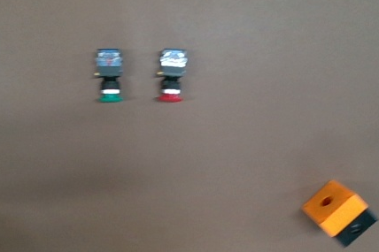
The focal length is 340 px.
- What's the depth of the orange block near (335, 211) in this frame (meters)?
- 0.543 m.
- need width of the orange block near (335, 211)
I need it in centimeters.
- 9.6 cm.
